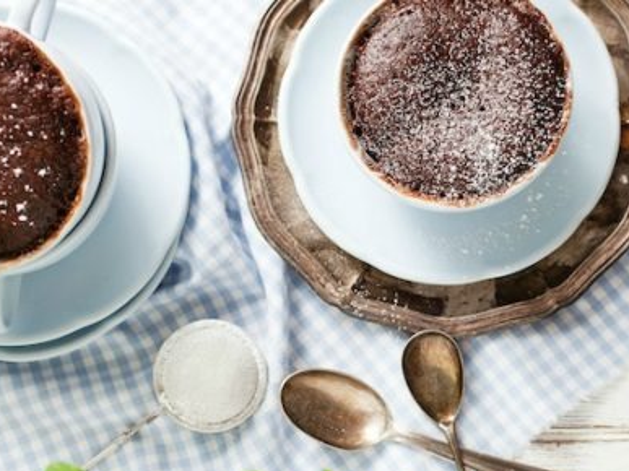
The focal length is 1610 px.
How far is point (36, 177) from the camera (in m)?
0.56
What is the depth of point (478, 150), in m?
0.59
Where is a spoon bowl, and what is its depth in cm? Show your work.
Location: (335, 410)
Endpoints: (281, 387), (392, 432)
Size in pixels = sqrt((392 - 281)**2 + (432 - 387)**2) = 120 px
Actual size ~ 4.8 cm
Depth = focal length * actual size / size in pixels = 1610 * 4.8 / 120 = 64.4 cm
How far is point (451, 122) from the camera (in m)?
0.60
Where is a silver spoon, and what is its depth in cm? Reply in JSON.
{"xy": [373, 424], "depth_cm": 64.8}
